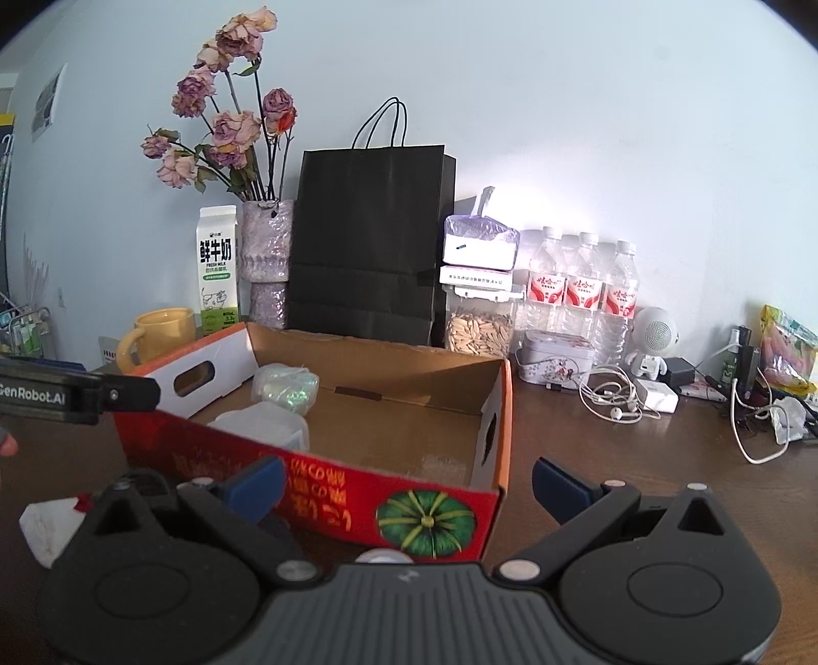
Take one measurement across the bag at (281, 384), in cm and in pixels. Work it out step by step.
Physical size ~ 6.4 cm
Edges: (254, 376), (316, 396)
Size in the image = sqrt((316 - 254)**2 + (396 - 376)**2) = 65 px
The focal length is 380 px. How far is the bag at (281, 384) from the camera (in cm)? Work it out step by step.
Distance from the camera = focal length * physical size / size in the image = 380 * 6.4 / 65 = 37.4 cm
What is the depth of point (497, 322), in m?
0.542
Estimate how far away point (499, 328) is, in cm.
54.2
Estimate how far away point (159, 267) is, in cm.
86.1
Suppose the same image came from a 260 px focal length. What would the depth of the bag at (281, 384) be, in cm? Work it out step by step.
Distance from the camera = focal length * physical size / size in the image = 260 * 6.4 / 65 = 25.6 cm
